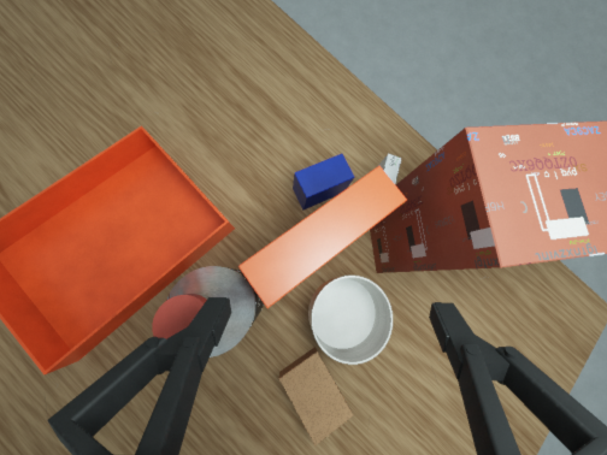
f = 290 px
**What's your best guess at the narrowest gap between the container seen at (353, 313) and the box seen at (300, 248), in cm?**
2.6

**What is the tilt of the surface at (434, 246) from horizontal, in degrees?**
90

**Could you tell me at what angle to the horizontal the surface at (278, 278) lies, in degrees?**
0

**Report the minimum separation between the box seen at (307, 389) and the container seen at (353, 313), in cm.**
0.8

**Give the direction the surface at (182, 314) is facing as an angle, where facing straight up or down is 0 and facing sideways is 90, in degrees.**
0

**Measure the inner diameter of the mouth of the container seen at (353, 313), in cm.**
8.9

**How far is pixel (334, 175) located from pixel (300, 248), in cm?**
15.5

